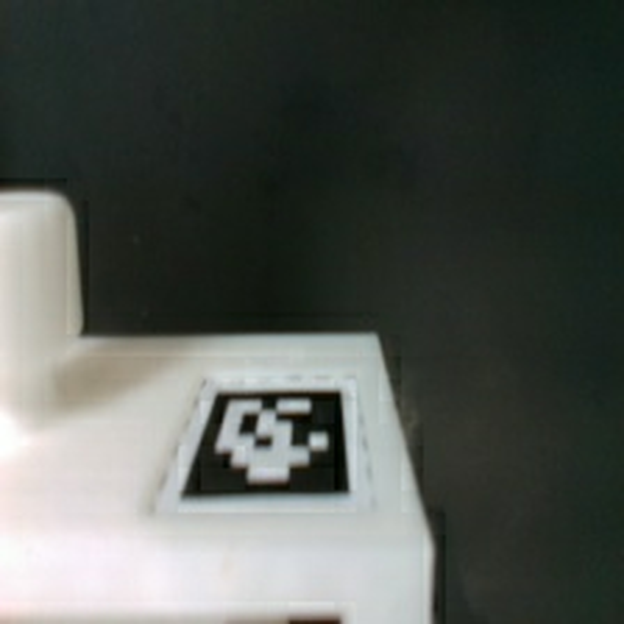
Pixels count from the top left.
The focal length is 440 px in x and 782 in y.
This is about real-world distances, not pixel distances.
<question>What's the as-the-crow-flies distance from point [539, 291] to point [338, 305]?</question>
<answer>0.062m</answer>
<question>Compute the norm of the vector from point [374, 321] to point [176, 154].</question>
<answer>0.066m</answer>
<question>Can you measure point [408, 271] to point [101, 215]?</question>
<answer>0.093m</answer>
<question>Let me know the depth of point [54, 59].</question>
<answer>0.123m</answer>
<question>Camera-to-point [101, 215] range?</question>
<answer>0.132m</answer>
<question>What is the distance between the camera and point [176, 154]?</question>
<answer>0.128m</answer>
